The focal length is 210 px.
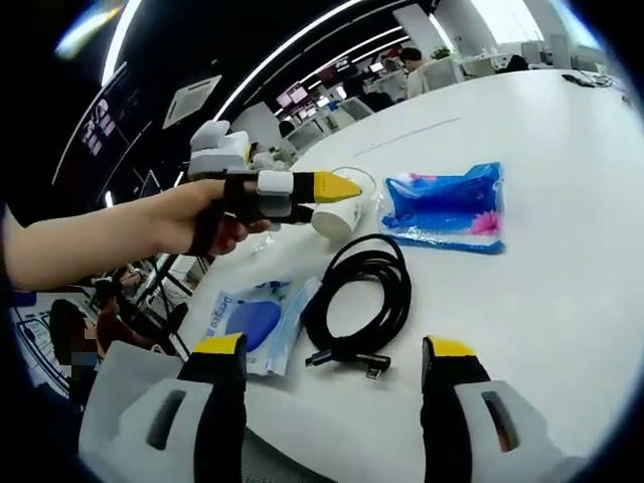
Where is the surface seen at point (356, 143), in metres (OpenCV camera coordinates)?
(0.079, -0.323, 0.613)

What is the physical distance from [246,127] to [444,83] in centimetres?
508.3

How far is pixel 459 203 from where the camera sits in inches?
6.71

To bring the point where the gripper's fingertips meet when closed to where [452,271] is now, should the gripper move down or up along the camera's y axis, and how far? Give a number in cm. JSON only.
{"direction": "up", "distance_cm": 3.5}

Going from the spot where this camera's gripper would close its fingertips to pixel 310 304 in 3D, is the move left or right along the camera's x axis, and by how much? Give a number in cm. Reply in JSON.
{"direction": "left", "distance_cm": 3.2}

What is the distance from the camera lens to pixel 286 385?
0.158m

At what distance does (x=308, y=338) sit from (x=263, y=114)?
240.63 inches

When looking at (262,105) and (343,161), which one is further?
(262,105)

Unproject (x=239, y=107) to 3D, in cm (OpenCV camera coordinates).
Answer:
(-246.1, -372.1, 442.3)

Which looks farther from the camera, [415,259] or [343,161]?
[343,161]

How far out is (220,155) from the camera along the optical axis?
18.4 centimetres

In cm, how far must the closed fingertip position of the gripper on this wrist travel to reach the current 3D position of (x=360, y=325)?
4.2

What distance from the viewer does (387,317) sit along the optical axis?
14.5 centimetres

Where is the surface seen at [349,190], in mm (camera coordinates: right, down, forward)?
(17, -51, 192)

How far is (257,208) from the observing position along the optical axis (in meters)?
0.192

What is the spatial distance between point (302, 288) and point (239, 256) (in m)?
0.343

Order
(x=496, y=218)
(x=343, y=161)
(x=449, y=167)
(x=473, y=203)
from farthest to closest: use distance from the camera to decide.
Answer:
1. (x=343, y=161)
2. (x=449, y=167)
3. (x=473, y=203)
4. (x=496, y=218)

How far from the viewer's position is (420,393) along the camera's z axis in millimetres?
100

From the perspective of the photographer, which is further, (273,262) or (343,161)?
(343,161)

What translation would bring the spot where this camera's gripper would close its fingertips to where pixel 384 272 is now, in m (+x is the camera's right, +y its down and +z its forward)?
(0.036, -0.032, 0.055)

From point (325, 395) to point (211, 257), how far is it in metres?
0.826

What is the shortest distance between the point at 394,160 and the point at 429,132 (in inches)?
4.85

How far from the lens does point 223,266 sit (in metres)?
0.513

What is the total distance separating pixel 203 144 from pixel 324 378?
10.30 inches

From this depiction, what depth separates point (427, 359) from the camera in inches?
3.21

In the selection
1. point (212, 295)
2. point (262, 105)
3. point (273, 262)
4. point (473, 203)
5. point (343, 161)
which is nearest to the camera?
point (473, 203)

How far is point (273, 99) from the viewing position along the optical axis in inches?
179.34
